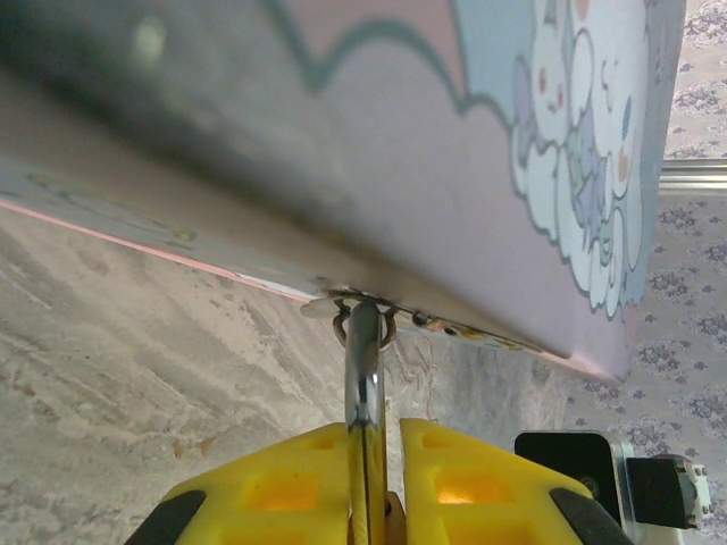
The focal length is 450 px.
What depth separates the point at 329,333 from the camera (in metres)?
0.144

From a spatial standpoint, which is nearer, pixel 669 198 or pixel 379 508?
pixel 379 508

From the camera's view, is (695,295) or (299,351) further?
(695,295)

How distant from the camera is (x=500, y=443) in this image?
33.3cm

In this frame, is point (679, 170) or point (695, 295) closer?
point (695, 295)

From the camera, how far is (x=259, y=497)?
6.3 centimetres

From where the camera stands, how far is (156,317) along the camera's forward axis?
0.094 metres

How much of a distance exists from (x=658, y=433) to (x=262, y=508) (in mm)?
686

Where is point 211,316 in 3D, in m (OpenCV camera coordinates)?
(-0.037, 0.010, 0.106)

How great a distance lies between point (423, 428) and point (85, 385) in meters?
0.064

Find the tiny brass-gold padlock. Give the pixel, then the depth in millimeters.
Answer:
(364, 375), 73 millimeters

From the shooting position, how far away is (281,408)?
12.9 cm

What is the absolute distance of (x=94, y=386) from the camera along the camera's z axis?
8.5 centimetres

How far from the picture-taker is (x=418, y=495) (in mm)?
60

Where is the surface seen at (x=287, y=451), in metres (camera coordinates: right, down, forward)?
(-0.013, 0.029, 0.073)

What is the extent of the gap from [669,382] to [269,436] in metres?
0.661

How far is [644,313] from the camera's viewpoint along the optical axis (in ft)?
2.167

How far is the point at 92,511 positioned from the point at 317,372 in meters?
0.068
